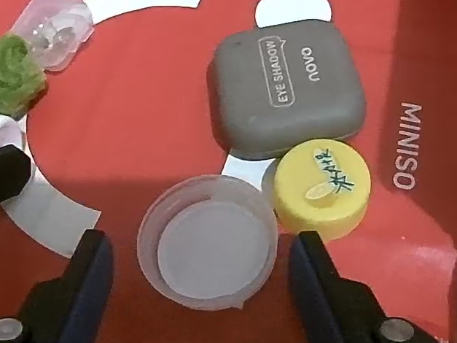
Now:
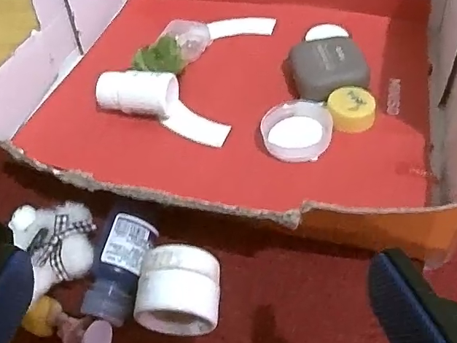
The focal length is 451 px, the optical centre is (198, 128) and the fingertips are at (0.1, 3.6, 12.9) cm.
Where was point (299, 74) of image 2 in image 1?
[230, 109]
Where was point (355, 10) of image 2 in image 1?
out of view
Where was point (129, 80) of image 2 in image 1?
out of view
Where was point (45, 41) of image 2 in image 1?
out of view
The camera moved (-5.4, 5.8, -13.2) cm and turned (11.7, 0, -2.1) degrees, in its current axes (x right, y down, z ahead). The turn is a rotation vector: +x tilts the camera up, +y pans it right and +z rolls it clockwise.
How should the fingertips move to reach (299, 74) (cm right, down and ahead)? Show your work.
Match in image 1: (230, 109)
Lens distortion: small
Without the rotation = (230, 109) rotated by (-11.7, 0, 2.1) degrees = (229, 203)
Parallax in y = 203 - 74 = 129 px
Pixels from centre = 203 - 128 = 75 px
Depth = (focal length · move down - pixels from centre · move ahead) / parallax = (451 · 5.8 - 75 · (-13.2)) / 129 = (2615.8 - (-990)) / 129 = 3605.8 / 129 = 28.0 cm
Right of the camera ≈ 6.5 cm
Down from the camera ≈ -3.4 cm
From the fingertips = (right, down, depth) - fingertips = (6.5, -3.4, 28.0) - (0.1, 3.6, 12.9) = (6.4, -7.0, 15.1) cm
Is that point where the fingertips would close? no
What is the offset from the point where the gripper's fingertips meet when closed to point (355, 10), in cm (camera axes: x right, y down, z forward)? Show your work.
Match in image 1: out of view, so can't triangulate
Depth ≈ 33.2 cm
Right of the camera ≈ 12.4 cm
Down from the camera ≈ -9.3 cm
From the fingertips = (right, down, depth) - fingertips = (12.4, -9.3, 33.2) - (0.1, 3.6, 12.9) = (12.3, -12.9, 20.3) cm
Is that point where the fingertips would close? no
